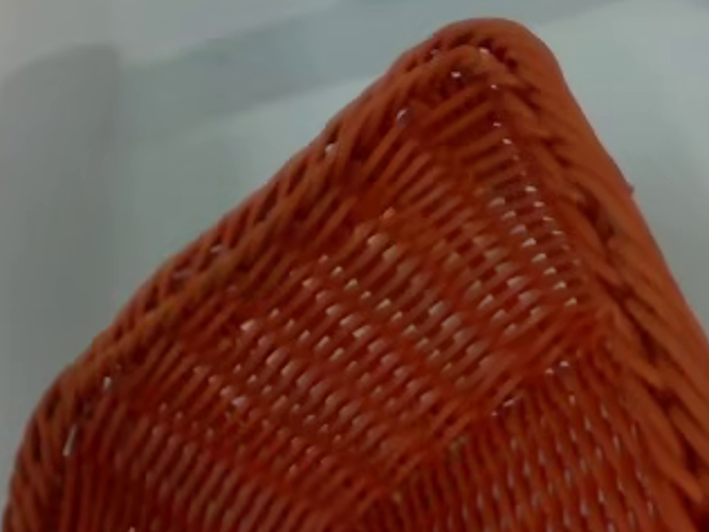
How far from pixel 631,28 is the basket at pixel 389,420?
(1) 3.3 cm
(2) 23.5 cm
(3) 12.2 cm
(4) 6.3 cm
2
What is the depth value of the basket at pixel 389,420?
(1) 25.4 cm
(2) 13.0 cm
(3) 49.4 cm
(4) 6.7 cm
3
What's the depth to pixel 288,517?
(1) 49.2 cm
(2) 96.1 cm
1
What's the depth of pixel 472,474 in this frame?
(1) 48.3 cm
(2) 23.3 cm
1
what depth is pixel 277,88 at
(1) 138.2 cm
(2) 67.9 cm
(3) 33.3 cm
2
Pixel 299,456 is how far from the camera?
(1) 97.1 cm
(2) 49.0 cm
2
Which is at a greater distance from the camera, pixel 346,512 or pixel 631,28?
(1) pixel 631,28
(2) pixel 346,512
1
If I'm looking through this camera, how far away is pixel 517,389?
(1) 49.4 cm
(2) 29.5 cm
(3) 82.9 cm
1
